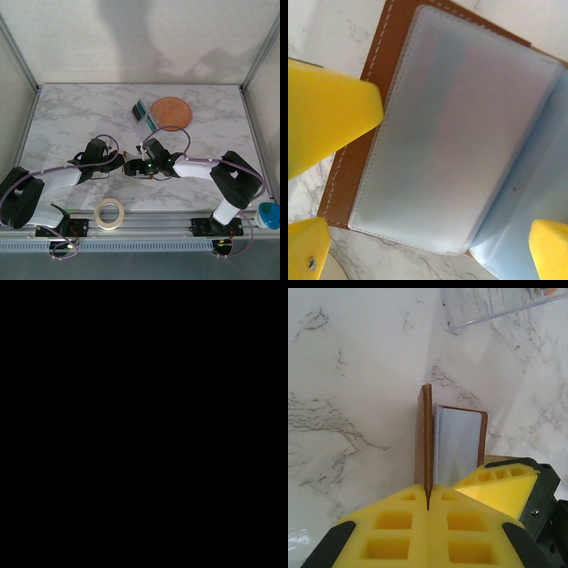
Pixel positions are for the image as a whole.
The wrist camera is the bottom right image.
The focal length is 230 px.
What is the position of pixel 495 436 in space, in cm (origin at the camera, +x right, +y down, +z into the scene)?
(7.0, 0.9, 24.1)

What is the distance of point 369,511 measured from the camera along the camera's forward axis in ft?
0.23

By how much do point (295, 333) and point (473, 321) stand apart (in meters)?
0.15

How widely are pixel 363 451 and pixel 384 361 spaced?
0.180ft

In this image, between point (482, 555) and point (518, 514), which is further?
point (518, 514)

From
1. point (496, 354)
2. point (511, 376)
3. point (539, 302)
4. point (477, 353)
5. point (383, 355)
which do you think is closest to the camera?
point (383, 355)

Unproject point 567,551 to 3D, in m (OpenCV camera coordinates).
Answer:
(0.091, 0.080, 0.148)

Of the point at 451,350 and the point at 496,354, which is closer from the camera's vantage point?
the point at 451,350

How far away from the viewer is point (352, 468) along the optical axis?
5.00 inches

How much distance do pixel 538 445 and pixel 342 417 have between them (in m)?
0.30

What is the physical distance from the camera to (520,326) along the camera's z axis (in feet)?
0.87

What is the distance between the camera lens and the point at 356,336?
123mm

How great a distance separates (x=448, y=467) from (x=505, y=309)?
184mm

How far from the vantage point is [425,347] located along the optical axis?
160 millimetres

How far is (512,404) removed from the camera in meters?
0.27

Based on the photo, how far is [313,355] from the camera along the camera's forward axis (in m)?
0.11

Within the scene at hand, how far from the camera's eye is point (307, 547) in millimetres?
113
